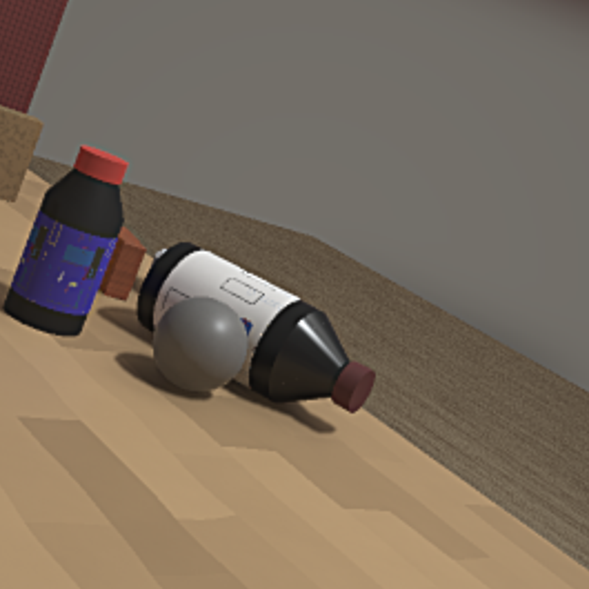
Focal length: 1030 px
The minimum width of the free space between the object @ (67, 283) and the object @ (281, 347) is 3.9 cm.
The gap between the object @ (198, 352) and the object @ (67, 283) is 4.5 cm.
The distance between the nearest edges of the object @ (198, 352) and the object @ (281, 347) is 0.7 cm.
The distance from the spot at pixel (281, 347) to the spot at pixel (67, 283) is 13.4 cm.
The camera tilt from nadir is 80°.
